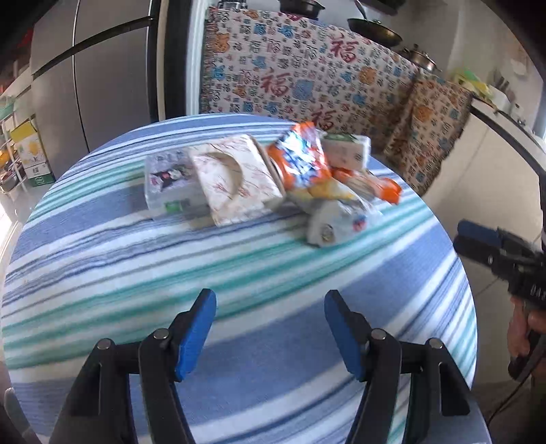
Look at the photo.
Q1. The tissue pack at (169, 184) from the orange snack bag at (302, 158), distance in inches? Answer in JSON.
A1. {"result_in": 5.6}

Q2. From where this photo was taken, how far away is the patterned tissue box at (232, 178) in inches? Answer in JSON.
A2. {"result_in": 7.1}

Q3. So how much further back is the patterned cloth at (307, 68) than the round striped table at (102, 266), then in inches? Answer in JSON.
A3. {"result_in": 19.1}

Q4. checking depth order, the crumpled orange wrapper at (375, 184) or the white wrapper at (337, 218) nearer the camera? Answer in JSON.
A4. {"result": "white wrapper"}

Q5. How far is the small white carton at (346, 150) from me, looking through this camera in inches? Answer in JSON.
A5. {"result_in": 9.3}

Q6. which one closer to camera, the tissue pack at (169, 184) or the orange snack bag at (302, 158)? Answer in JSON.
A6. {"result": "tissue pack"}

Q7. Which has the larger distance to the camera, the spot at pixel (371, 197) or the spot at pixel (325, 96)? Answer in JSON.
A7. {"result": "spot at pixel (325, 96)"}

